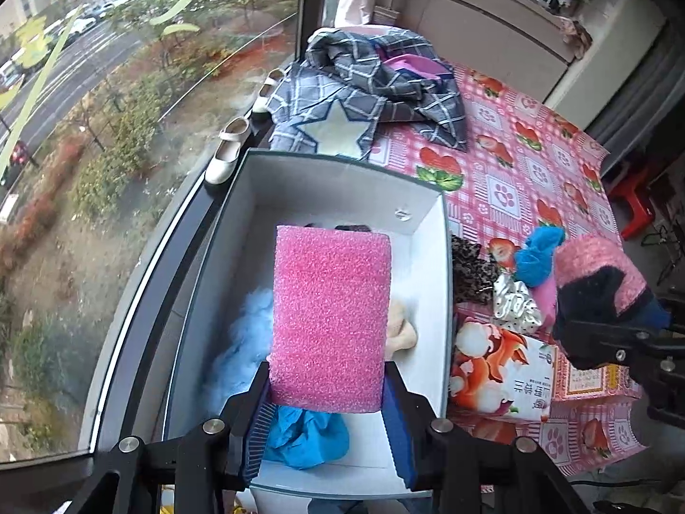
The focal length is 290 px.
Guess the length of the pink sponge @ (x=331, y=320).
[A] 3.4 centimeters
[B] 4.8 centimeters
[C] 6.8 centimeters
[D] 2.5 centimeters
C
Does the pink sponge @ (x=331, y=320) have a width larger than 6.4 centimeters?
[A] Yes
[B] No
B
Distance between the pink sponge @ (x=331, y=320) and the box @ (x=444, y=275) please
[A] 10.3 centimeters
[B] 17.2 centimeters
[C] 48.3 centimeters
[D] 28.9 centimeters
B
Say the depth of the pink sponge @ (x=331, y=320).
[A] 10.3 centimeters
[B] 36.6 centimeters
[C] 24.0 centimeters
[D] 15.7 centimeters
A
